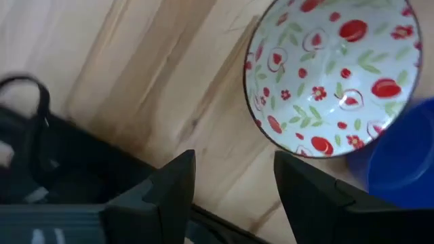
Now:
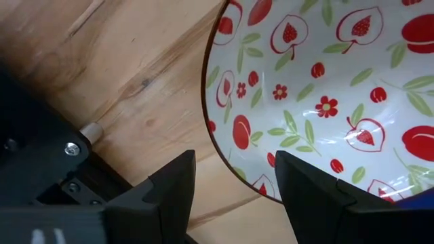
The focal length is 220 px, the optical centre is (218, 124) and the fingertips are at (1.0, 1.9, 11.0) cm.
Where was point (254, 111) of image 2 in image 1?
[275, 111]
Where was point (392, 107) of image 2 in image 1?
[357, 76]
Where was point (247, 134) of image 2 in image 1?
[278, 125]
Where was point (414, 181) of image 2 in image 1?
[391, 112]
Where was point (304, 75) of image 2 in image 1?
[295, 79]
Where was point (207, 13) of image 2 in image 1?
[229, 54]
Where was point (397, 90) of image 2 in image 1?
[354, 66]
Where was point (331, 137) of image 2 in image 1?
[329, 109]
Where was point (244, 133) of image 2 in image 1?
[276, 125]
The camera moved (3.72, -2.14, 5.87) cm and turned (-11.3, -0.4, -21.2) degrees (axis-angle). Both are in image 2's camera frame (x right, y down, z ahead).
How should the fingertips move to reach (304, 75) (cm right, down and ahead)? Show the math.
Same point in image 1: (295, 79)
Lens distortion: small
Without the rotation = (295, 79) rotated by (11.3, 0.4, 21.2) degrees = (320, 66)
Shift in x = 320 − 304 = 16 px
Pixels from centre = 320 − 218 = 102 px
Depth = (focal length × move right − pixels from centre × move ahead) ÷ shift = (220 × 3.72 − 102 × 5.87) ÷ 16 = (818.4 − 598.74) ÷ 16 = 219.66 ÷ 16 = 13.7 cm
Right of the camera = (x − centre x) × depth ÷ focal length = (304 − 218) × 13.7 ÷ 220 = 5.4 cm
Down from the camera = (y − centre y) × depth ÷ focal length = (75 − 124) × 13.7 ÷ 220 = -3.1 cm
From the fingertips = (right, down, depth) − fingertips = (5.4, -3.1, 13.7) − (1.0, 1.9, 11.0) = (4.4, -5.0, 2.7) cm
Between the fingers? no
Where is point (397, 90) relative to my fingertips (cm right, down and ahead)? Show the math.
Same point in image 1: (354, 66)
Lens distortion: small
Without the rotation = (354, 66) rotated by (11.3, 0.4, 21.2) degrees = (384, 76)
Shift in y = 76 − 90 = -14 px
Pixels from centre = 76 − 124 = -48 px
Depth = (focal length × move down − pixels from centre × move ahead) ÷ shift = (220 × (-2.14) − (-48) × 5.87) ÷ (-14) = (-470.8 − (-281.76)) ÷ (-14) = -189.04 ÷ (-14) = 13.5 cm
Right of the camera = (x − centre x) × depth ÷ focal length = (397 − 218) × 13.5 ÷ 220 = 11.0 cm
Down from the camera = (y − centre y) × depth ÷ focal length = (90 − 124) × 13.5 ÷ 220 = -2.1 cm
From the fingertips = (right, down, depth) − fingertips = (11.0, -2.1, 13.5) − (1.0, 1.9, 11.0) = (10.0, -4.0, 2.5) cm
Between the fingers? no
